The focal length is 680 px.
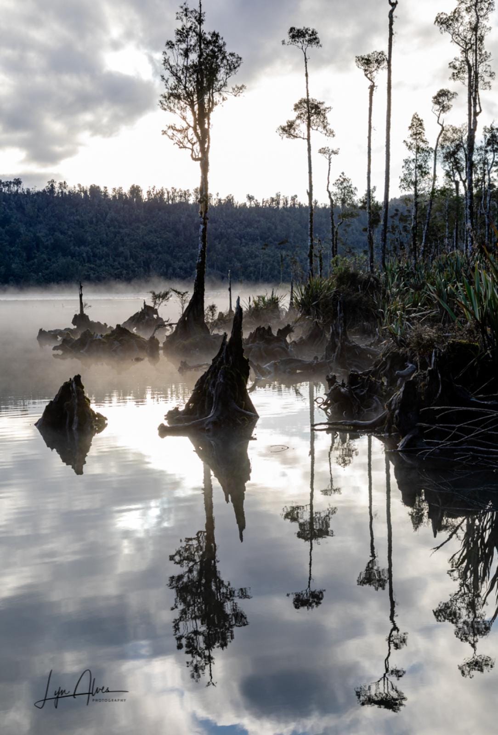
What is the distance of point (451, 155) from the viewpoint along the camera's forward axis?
67.6 m

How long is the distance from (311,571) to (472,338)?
647cm

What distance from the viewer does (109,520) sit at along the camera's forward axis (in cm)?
688

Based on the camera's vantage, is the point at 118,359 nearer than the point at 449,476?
No

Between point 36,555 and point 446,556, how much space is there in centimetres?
355

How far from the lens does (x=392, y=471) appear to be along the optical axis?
28.6 ft

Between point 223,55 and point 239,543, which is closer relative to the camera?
point 239,543

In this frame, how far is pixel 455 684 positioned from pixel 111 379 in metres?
17.9

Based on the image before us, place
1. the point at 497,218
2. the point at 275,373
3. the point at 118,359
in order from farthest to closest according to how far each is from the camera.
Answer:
the point at 497,218 → the point at 118,359 → the point at 275,373

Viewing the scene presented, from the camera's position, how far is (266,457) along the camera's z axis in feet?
32.3

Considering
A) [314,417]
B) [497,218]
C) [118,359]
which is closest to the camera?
[314,417]

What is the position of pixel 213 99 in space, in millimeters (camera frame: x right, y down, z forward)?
(-1604, -12058, 30516)

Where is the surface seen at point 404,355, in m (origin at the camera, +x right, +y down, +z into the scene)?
(2.92, -0.22, 12.67)

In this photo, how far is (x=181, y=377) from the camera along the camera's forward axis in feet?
67.7

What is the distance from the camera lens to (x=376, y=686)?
3.82m

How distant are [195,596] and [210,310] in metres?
34.2

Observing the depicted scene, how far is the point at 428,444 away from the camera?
9.73m

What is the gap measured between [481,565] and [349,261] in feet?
82.6

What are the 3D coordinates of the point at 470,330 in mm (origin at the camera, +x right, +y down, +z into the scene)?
(3590, -599, 10969)

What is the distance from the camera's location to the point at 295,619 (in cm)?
463

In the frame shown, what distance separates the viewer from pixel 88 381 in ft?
66.4

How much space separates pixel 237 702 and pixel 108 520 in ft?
11.4

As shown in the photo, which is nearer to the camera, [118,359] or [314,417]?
[314,417]
